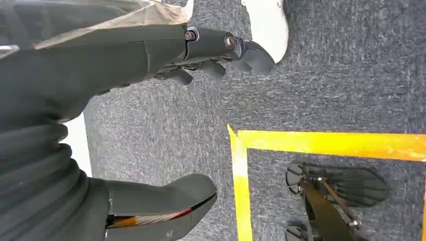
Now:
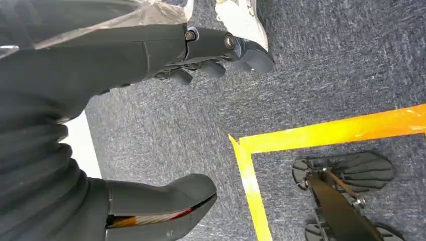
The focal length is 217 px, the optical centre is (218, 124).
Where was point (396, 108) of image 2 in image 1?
[405, 132]
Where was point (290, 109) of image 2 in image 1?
[296, 111]
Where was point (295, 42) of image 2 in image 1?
[317, 44]
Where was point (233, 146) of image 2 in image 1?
[230, 137]
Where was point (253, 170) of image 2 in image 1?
[246, 164]
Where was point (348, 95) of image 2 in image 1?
[360, 110]
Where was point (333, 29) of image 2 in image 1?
[361, 39]
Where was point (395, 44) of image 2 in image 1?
[421, 68]
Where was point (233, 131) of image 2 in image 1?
[233, 122]
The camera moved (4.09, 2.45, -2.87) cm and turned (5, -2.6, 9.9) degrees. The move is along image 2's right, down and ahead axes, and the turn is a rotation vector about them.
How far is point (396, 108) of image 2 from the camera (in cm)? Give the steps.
In image 1: (405, 132)
Lens distortion: small
Without the rotation = (405, 132) rotated by (-5, 2.6, -9.9) degrees = (423, 117)
Parallax in x = 423 - 396 = 27 px
Pixels from centre = 423 - 218 = 205 px
Depth = (focal length * move right - pixels from centre * move ahead) / parallax = (217 * 4.09 - 205 * (-2.87)) / 27 = (887.53 - (-588.35)) / 27 = 1475.88 / 27 = 54.7 cm
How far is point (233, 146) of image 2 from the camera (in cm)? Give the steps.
In image 1: (230, 137)
Lens distortion: small
Without the rotation = (230, 137) rotated by (-5, 2.6, -9.9) degrees = (244, 153)
Parallax in x = 244 - 233 = 11 px
Pixels from centre = 244 - 218 = 26 px
Depth = (focal length * move right - pixels from centre * move ahead) / parallax = (217 * 4.09 - 26 * (-2.87)) / 11 = (887.53 - (-74.62)) / 11 = 962.15 / 11 = 87.5 cm
